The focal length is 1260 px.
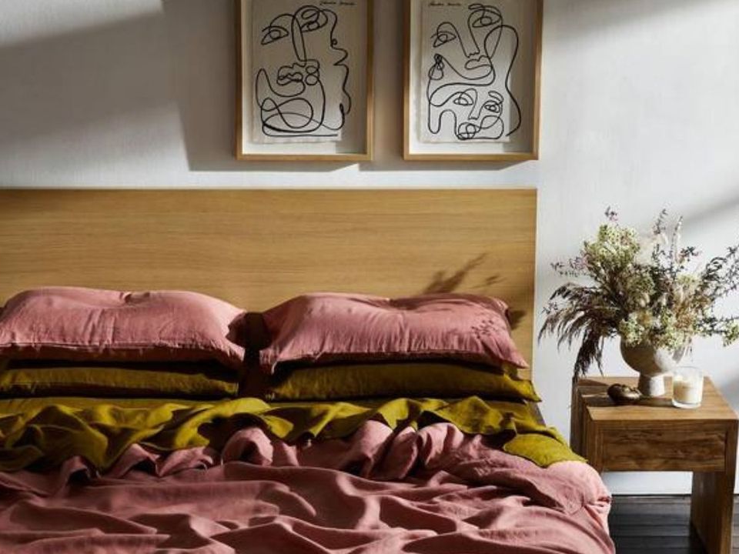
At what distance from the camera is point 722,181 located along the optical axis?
154 inches

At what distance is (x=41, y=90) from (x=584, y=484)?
2.03 metres

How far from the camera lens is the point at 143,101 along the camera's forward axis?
3.82 metres

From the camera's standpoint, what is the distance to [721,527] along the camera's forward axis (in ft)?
11.3

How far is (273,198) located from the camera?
12.5 ft

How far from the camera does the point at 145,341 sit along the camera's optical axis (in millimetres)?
3451

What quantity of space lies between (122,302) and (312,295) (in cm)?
56

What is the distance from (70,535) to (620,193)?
208 cm

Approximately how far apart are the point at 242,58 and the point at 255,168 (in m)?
0.34

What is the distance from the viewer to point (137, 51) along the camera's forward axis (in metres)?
3.79

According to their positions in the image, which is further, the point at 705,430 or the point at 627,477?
the point at 627,477

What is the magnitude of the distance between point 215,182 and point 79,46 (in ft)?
1.90

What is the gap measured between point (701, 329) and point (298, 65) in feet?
4.60

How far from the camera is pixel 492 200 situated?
3832mm

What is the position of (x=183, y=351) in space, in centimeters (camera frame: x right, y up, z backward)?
(-51, -21, -347)

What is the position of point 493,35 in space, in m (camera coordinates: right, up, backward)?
(0.37, 0.73, -3.79)

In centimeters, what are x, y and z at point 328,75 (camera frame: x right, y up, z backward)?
(-12, 61, -380)

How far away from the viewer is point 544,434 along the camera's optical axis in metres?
3.11

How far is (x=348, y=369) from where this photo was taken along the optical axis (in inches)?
136
